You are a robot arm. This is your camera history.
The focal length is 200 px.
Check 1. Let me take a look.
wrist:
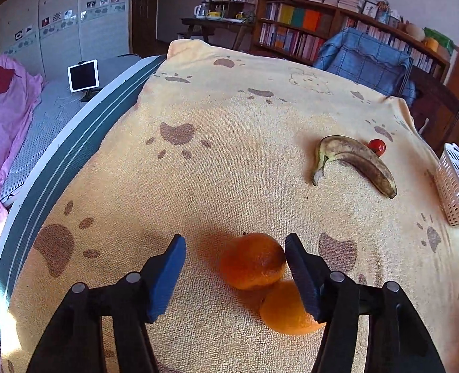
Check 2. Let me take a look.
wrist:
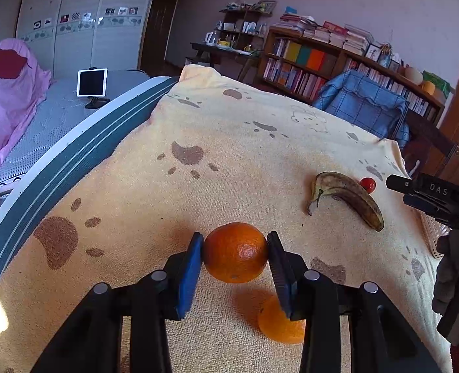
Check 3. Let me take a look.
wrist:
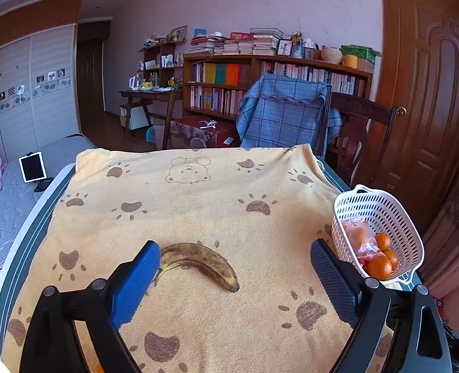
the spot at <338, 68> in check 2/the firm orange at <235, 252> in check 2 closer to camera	the firm orange at <235, 252> in check 2
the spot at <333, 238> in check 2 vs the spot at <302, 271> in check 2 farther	the spot at <333, 238> in check 2
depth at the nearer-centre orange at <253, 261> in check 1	10 centimeters
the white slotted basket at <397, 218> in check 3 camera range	27 centimeters
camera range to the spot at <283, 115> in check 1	25 centimeters
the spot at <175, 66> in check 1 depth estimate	34 centimeters
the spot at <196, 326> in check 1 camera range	10 centimeters
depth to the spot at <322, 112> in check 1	28 centimeters
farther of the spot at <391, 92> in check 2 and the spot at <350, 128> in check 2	the spot at <391, 92> in check 2
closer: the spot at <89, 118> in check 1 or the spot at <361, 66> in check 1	the spot at <89, 118> in check 1
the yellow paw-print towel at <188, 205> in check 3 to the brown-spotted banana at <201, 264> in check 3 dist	13 centimeters
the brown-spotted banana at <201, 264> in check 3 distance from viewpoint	25 centimeters
